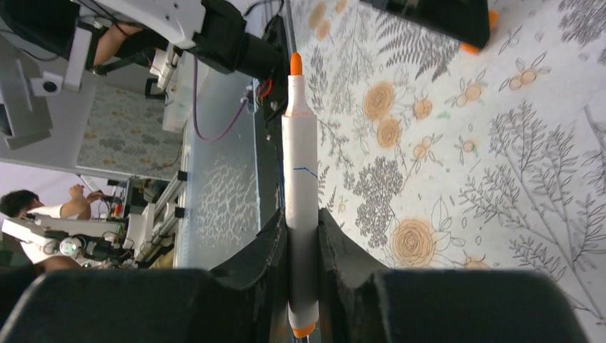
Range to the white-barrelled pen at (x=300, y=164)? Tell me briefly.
The white-barrelled pen at (x=300, y=164) sits 108 millimeters from the camera.
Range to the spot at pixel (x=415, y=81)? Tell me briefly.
The spot at pixel (x=415, y=81) sits 284 millimeters from the camera.
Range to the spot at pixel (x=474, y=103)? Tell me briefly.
The spot at pixel (x=474, y=103) sits 234 millimeters from the camera.
